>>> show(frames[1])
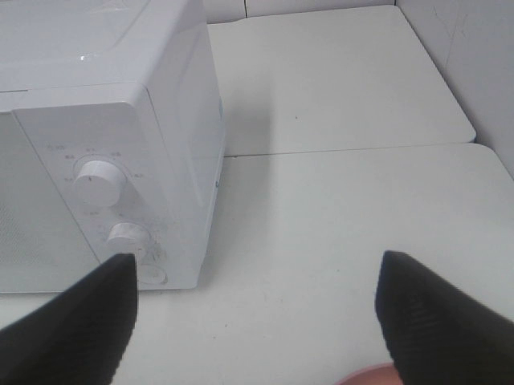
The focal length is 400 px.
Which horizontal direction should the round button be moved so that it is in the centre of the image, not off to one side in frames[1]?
right
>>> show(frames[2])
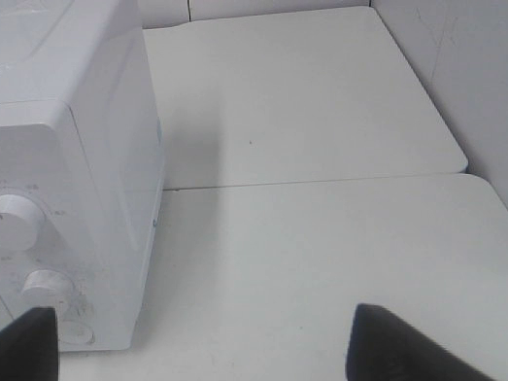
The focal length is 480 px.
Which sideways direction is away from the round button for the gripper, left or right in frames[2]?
right
